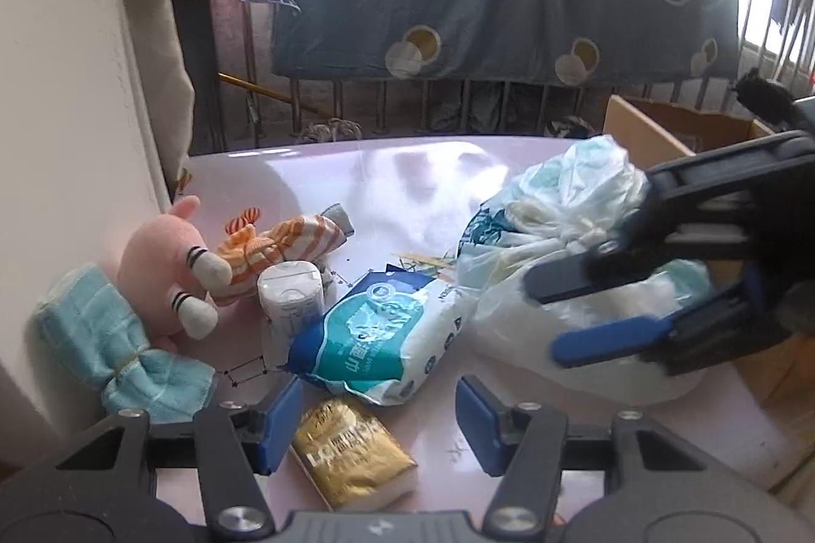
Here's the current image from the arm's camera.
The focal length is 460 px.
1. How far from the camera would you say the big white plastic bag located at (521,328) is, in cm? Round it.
About 31cm.
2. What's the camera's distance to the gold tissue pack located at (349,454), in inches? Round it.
About 9in.
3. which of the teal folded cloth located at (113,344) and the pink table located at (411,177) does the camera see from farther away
The pink table.
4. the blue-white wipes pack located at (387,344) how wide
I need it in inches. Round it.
About 3in.
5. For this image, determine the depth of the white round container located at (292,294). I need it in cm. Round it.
About 31cm.
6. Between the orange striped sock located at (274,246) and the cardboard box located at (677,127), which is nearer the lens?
The orange striped sock.
